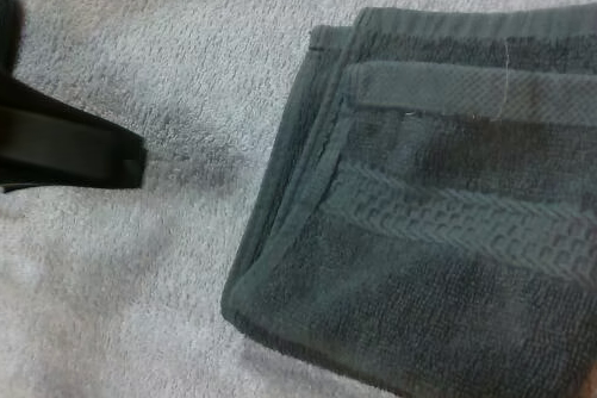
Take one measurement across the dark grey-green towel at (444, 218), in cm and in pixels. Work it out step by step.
True size ≈ 15.9 cm
Edges: (388, 388), (513, 13)
Size in pixels = √((513 − 388)² + (388 − 13)²) = 395 px
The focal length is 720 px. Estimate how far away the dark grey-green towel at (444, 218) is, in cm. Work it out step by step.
Depth = focal length × true size ÷ size in pixels = 720 × 15.9 ÷ 395 = 29.0 cm
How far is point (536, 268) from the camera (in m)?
0.259
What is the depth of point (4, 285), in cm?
43.8
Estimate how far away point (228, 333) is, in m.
0.344
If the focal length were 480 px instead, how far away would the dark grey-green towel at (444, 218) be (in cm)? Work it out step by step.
Depth = focal length × true size ÷ size in pixels = 480 × 15.9 ÷ 395 = 19.3 cm
